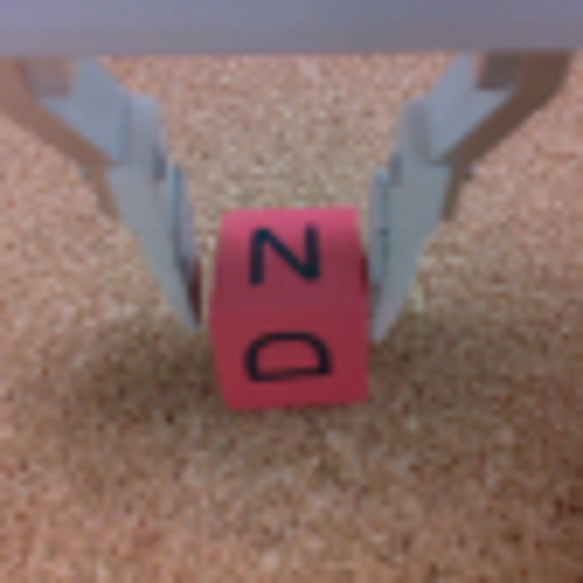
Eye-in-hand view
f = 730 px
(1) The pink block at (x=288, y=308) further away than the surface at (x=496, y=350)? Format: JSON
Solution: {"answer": false}
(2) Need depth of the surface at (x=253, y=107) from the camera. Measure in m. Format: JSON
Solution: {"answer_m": 0.288}
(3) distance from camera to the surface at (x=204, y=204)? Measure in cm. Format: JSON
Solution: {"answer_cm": 24.4}
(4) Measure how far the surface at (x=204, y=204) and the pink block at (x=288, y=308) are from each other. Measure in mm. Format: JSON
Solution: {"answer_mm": 91}
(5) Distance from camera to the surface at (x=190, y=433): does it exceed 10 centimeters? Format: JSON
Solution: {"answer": true}
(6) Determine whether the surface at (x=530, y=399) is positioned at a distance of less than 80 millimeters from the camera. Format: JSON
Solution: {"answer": false}
